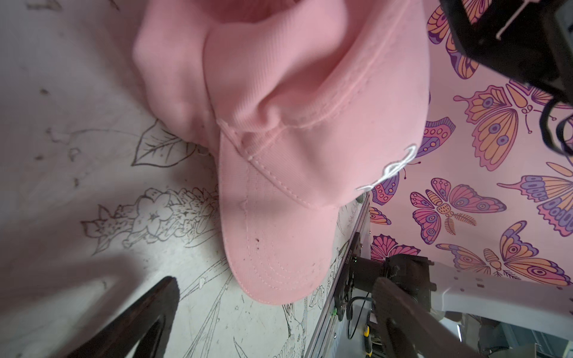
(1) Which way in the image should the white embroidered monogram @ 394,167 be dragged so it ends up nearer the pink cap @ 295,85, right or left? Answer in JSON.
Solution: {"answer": "left"}
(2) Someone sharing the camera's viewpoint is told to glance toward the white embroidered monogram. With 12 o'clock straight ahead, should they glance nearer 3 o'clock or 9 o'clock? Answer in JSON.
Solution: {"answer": "3 o'clock"}
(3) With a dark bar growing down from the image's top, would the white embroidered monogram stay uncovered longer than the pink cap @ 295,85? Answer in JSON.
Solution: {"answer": "yes"}
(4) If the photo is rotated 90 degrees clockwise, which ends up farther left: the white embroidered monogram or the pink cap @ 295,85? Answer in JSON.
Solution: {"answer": "the white embroidered monogram"}
